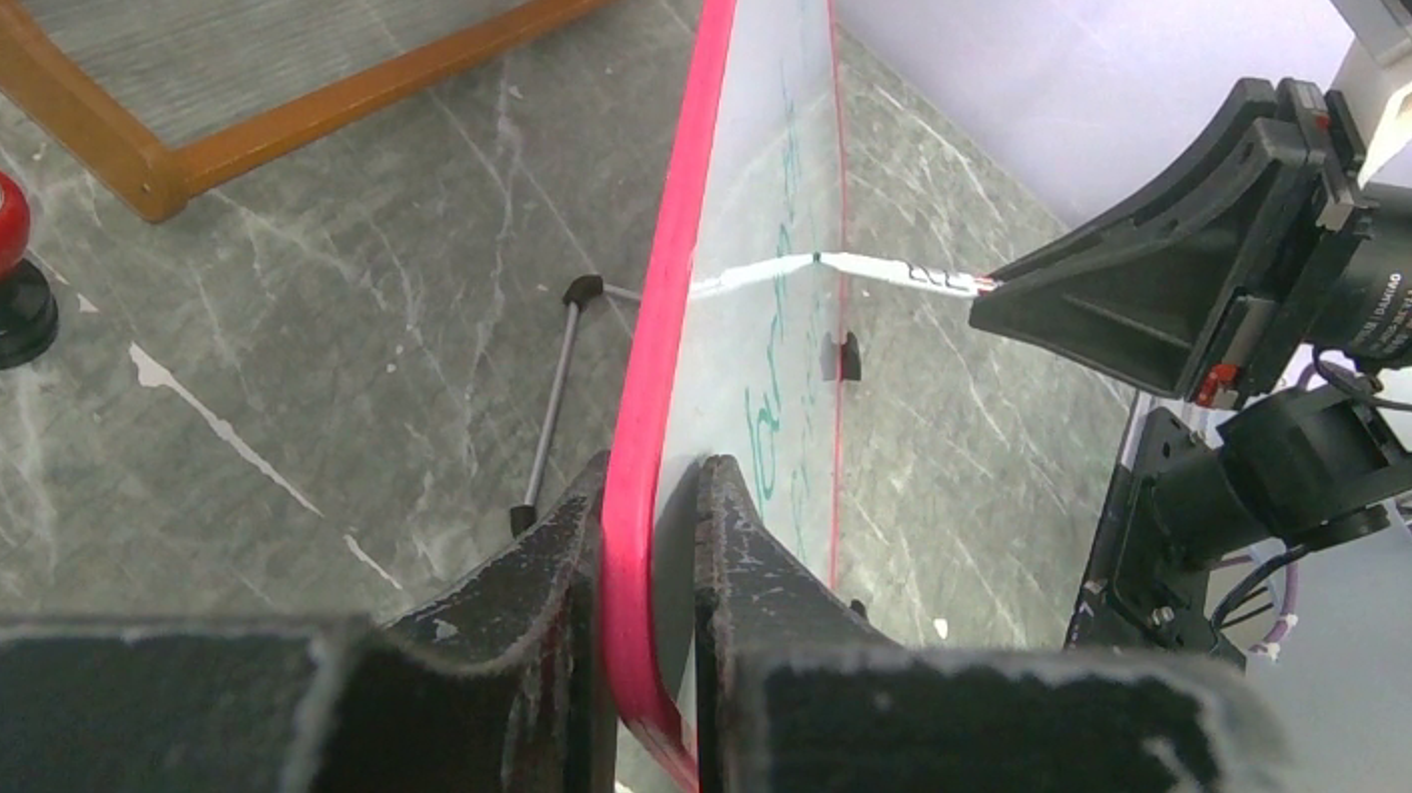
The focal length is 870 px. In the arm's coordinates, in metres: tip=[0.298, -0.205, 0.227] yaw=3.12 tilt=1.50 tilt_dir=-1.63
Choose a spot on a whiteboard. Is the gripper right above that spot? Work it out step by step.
Whiteboard: at (730, 393)
Going straight down, the gripper lands at: (665, 471)
Gap right in the picture ≈ 0.009 m
Gap up in the picture ≈ 0.015 m
Picture right, in the arm's axes = (cos(yaw), sin(yaw)) = (cos(3.12), sin(3.12)) = (-1.000, 0.022)
Picture up, in the arm's axes = (-sin(yaw), cos(yaw)) = (-0.022, -1.000)
Move = gap right · picture right + gap up · picture up = 0.009 · (-1.000, 0.022) + 0.015 · (-0.022, -1.000) = (-0.009, -0.015) m
Target = tip + move = (0.298, -0.205) + (-0.009, -0.015) = (0.289, -0.220) m
Length of the move = √((-0.009)² + (-0.015)²) = 0.017 m
Lined up (within 0.02 m)? 0.017 < 0.02, so yes
